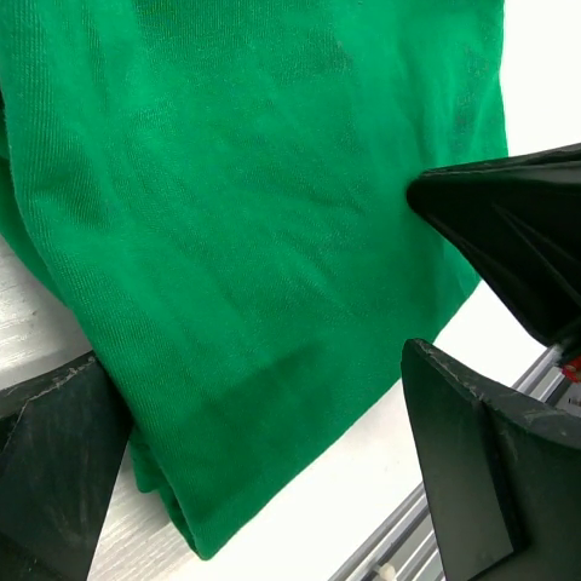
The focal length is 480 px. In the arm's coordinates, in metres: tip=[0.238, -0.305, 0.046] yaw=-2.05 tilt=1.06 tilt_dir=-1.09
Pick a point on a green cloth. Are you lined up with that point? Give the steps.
Green cloth: pixel (194, 164)
Spot straight below the gripper: (261, 346)
Gap right in the image ≈ -0.023 m
Gap up in the image ≈ 0.055 m
Image right, in the arm's axes = (cos(yaw), sin(yaw)) = (cos(-2.05), sin(-2.05)) = (-0.461, -0.887)
Image up, in the arm's axes = (-sin(yaw), cos(yaw)) = (0.887, -0.461)
Move = gap right × image right + gap up × image up = -0.023 × (-0.461, -0.887) + 0.055 × (0.887, -0.461) = (0.059, -0.005) m
Goal = tip + move = (0.238, -0.305) + (0.059, -0.005) = (0.297, -0.310) m
Length of the move = √(0.059² + (-0.005)²) = 0.059 m
Lined up (within 0.02 m)? 0.059 ≥ 0.02, so no
